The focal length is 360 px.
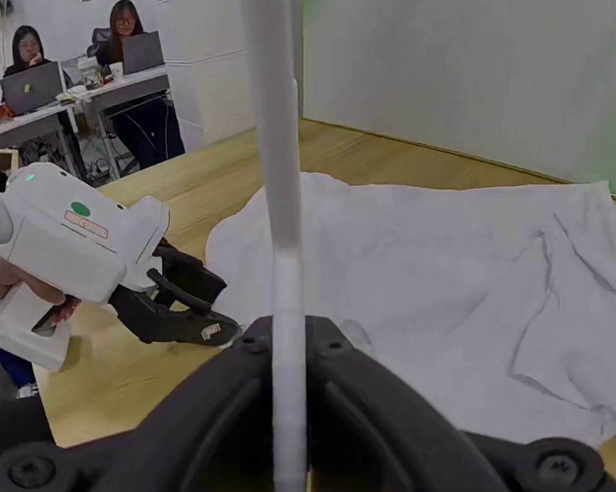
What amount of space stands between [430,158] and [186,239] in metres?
0.447

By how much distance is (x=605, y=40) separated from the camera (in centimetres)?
36.2

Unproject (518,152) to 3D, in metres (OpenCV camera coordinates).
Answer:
(0.367, -0.144, 0.550)

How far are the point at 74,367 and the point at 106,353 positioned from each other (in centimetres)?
3.9

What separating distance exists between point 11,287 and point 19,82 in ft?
5.532

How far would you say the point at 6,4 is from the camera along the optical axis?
77.92 inches

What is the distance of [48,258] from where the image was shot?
0.719 ft

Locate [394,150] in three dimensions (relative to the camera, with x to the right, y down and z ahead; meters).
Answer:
(0.171, -0.183, 0.681)

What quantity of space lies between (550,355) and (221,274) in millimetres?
357

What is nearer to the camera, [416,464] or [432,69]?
[416,464]

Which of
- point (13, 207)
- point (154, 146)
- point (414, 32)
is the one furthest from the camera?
point (154, 146)

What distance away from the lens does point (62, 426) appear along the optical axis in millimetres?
262

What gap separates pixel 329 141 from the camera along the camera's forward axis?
74.2cm

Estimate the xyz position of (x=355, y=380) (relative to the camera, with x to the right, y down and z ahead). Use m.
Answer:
(0.011, 0.031, 0.080)

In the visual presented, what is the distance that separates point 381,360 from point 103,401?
0.826 ft

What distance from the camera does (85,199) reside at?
0.252 meters

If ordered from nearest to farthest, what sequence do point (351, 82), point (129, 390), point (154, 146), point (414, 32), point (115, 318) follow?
point (129, 390) → point (115, 318) → point (414, 32) → point (351, 82) → point (154, 146)

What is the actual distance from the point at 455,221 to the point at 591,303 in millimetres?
211

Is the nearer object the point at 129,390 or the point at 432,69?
the point at 129,390

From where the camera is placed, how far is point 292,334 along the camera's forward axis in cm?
9.5

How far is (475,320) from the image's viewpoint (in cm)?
32.9

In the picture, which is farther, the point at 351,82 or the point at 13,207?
the point at 351,82

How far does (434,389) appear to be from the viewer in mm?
280
